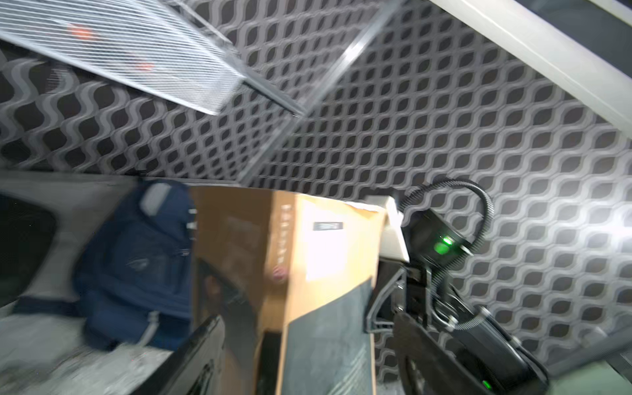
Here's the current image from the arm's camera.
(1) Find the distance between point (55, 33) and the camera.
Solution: 24 cm
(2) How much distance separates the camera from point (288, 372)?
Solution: 13 cm
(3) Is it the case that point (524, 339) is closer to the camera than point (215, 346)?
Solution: nope
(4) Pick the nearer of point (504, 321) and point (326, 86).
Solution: point (504, 321)
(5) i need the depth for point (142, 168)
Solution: 61 cm
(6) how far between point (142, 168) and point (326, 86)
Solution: 64 cm
